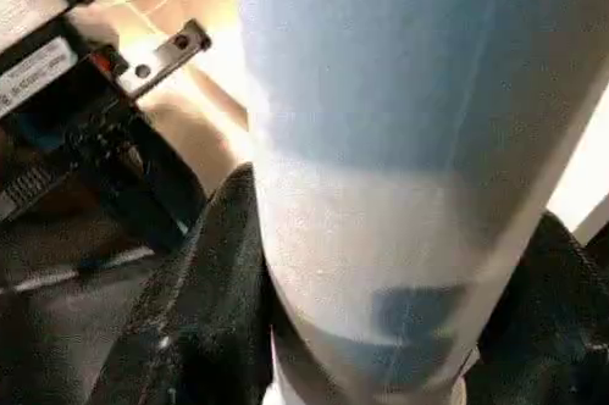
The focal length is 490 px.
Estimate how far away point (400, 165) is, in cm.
5.1
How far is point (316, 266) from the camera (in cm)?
6.4
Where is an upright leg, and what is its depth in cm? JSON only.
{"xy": [432, 100], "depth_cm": 4.5}
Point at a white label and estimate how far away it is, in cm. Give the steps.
Location: (9, 83)
Edges: (11, 68), (31, 97)
Apparent size = sqrt((31 - 11)**2 + (97 - 68)**2) = 35 px
True size ~ 1.1 cm
Distance = focal length * true size / apparent size = 490 * 1.1 / 35 = 15.4 cm
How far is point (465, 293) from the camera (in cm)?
6.6
